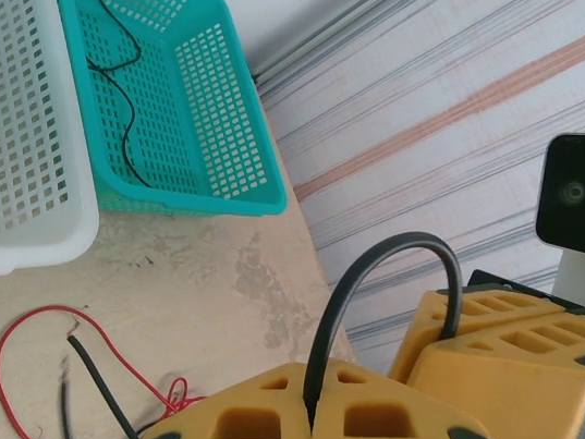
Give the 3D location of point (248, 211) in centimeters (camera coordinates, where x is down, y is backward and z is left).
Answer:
(-0.8, -46.7, 4.7)

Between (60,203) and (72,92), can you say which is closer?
(60,203)

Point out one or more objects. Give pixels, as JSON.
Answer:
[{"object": "black cable", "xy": [131, 107]}]

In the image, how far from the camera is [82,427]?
0.346 meters

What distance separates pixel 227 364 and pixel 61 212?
0.890 feet

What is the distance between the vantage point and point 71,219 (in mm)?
302

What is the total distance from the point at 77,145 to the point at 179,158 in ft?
0.808

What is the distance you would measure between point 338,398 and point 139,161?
48.1 cm

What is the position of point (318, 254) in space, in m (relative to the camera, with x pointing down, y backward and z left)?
(0.070, -0.849, -0.053)

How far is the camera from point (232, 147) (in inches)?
22.56

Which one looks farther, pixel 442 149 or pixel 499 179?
pixel 442 149

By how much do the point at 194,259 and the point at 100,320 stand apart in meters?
0.146

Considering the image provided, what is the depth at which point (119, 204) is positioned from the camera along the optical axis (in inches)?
16.14

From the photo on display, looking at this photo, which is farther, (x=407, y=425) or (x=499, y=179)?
(x=499, y=179)

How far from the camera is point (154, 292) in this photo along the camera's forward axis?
454 mm

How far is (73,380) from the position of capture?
354 mm

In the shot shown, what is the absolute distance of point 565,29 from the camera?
622mm

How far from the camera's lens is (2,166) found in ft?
1.104
